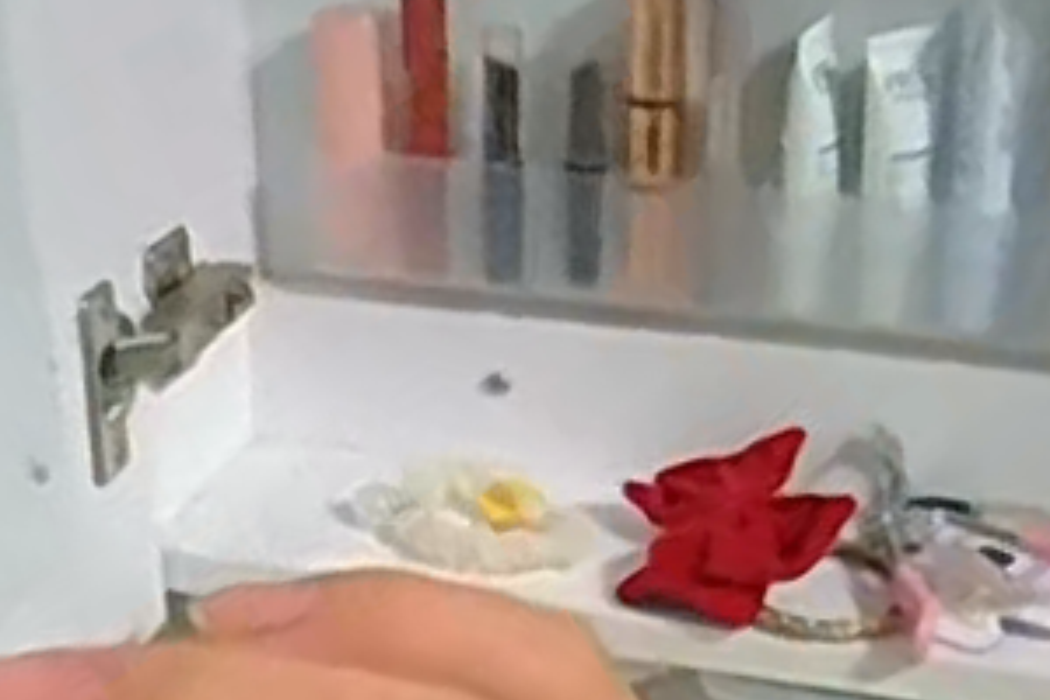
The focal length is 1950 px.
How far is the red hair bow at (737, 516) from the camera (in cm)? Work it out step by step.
Opposite edges: (627, 501), (857, 501)
Real span: about 7.4 cm
Span in the image = 857 - 627 = 230 px
Depth = focal length * real span / span in the image = 1950 * 7.4 / 230 = 62.7 cm
